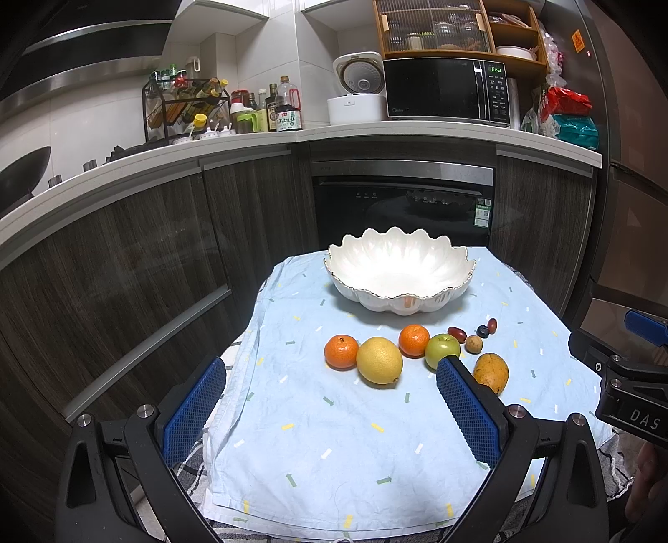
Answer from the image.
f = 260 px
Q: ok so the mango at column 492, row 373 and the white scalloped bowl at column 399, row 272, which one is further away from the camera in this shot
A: the white scalloped bowl
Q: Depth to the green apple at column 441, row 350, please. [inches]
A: 11.4 inches
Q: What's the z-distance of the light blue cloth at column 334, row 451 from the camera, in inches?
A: 8.8 inches
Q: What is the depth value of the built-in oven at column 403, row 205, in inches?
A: 28.8 inches
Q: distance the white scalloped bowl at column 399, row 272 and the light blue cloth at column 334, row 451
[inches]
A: 15.7 inches
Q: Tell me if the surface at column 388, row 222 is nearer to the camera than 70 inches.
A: yes
